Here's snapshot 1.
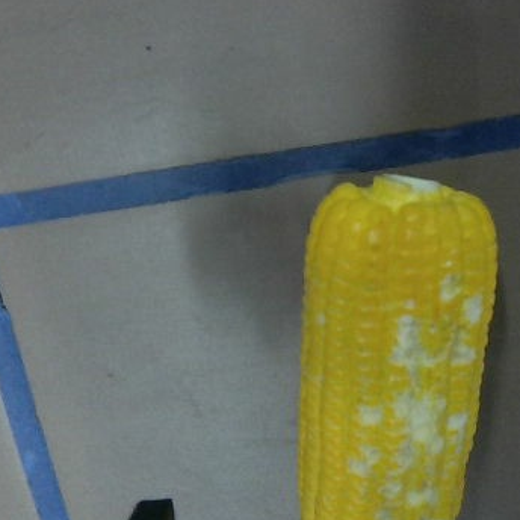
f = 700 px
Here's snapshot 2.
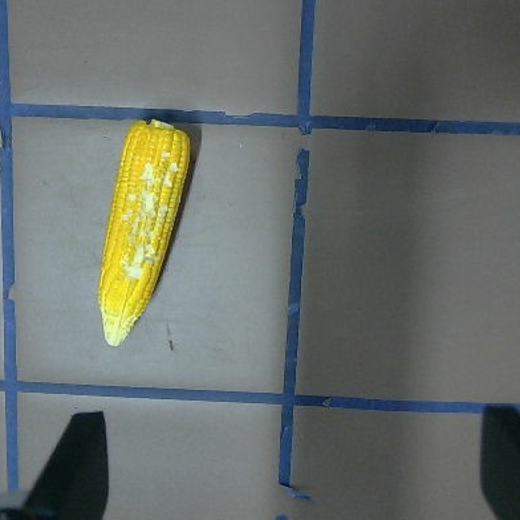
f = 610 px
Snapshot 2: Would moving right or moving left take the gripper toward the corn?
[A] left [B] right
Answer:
[A]
